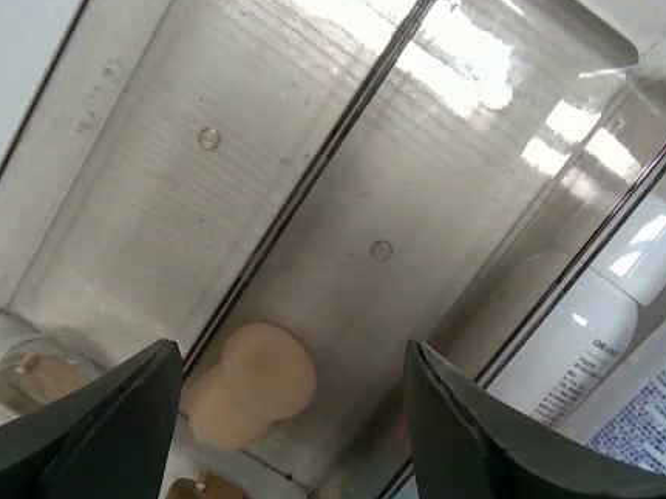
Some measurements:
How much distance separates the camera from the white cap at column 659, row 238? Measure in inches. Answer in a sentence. The z-distance from the camera to the white cap at column 659, row 238 is 7.7 inches.
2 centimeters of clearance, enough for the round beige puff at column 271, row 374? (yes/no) No
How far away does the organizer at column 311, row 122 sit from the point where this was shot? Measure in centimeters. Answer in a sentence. The organizer at column 311, row 122 is at a depth of 22.7 centimeters.
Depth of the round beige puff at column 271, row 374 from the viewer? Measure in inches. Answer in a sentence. From the viewpoint of this photo, the round beige puff at column 271, row 374 is 8.7 inches away.
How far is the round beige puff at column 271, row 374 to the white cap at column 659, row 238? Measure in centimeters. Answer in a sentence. The direct distance between the round beige puff at column 271, row 374 and the white cap at column 659, row 238 works out to 13.9 centimeters.
